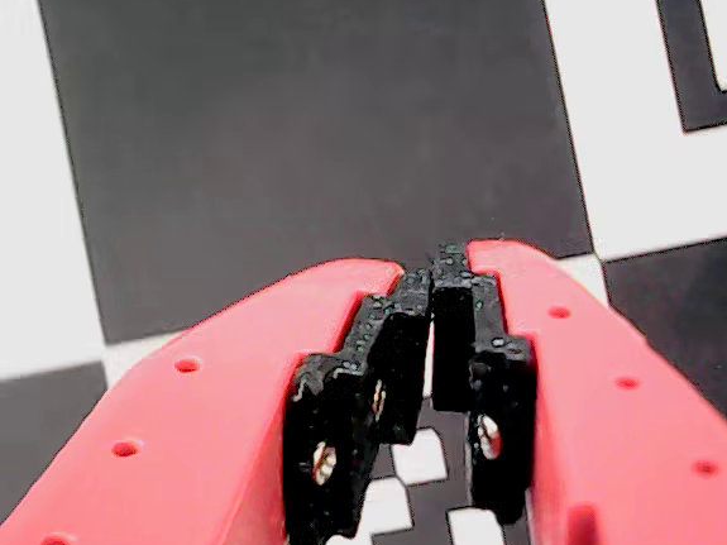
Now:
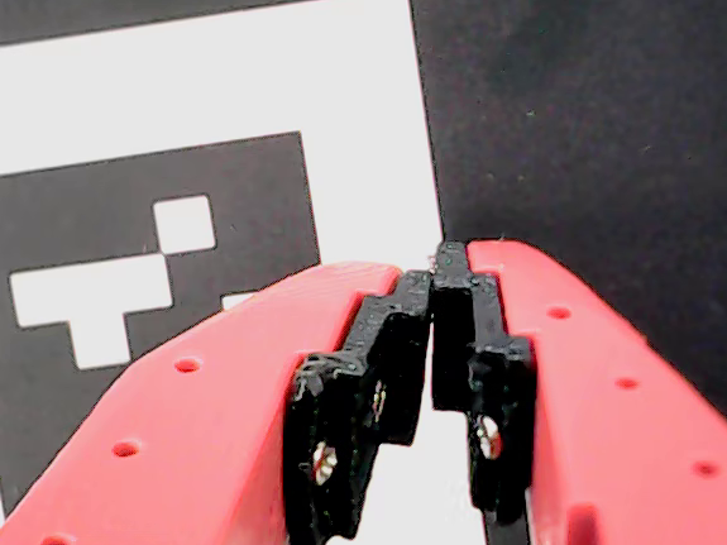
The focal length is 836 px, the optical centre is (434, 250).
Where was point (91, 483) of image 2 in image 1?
on the gripper
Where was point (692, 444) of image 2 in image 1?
on the gripper
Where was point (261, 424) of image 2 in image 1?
on the gripper
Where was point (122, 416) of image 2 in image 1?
on the gripper
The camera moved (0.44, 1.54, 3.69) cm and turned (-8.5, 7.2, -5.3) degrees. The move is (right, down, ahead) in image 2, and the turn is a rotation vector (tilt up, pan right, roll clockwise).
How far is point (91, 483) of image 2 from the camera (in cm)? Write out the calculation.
Same point in image 1: it moves with the camera, so can't triangulate
Depth ≈ 7.0 cm
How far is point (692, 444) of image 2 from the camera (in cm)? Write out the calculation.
Same point in image 1: it moves with the camera, so can't triangulate
Depth ≈ 7.9 cm
